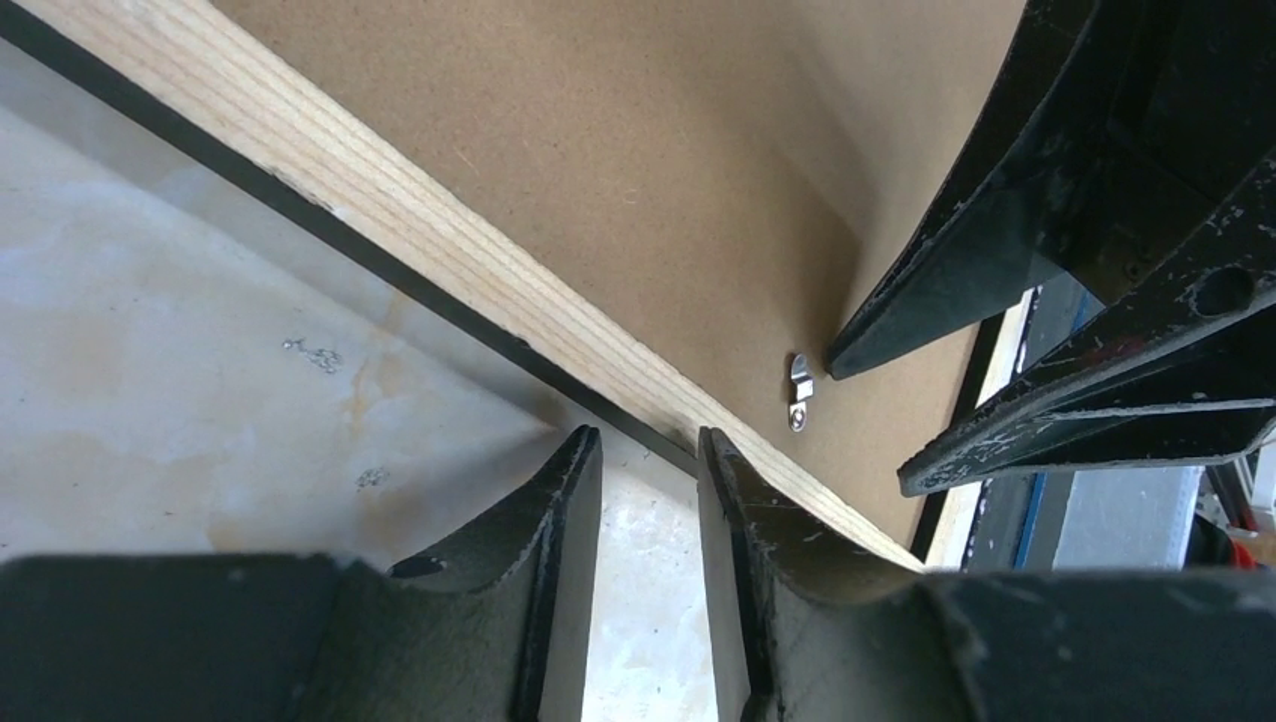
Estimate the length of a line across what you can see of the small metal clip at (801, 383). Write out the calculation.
Actual size: about 2.3 cm
Opposite edges: (801, 354), (801, 430)
Size in the image = 430 - 354 = 76 px
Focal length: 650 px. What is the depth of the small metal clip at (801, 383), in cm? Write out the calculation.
Depth = focal length * actual size / size in the image = 650 * 2.3 / 76 = 19.7 cm
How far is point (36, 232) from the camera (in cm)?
9.0
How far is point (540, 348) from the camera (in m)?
0.123
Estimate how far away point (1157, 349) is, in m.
0.127
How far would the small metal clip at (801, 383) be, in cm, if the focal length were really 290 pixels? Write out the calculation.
Depth = focal length * actual size / size in the image = 290 * 2.3 / 76 = 8.8 cm
